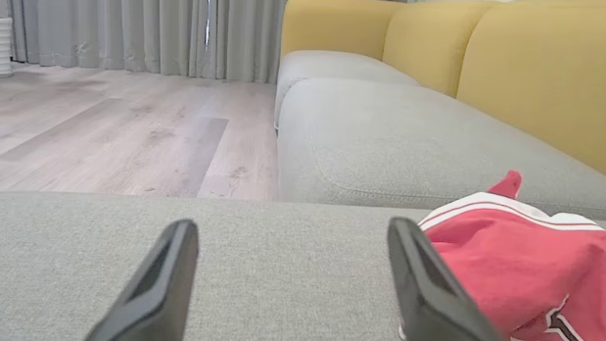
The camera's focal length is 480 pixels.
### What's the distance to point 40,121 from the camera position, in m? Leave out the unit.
2.088

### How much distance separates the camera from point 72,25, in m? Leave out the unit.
3.580

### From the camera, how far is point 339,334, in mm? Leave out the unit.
286

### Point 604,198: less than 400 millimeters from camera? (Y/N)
N

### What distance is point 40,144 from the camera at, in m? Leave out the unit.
1.771

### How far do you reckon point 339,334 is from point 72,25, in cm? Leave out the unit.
391.7

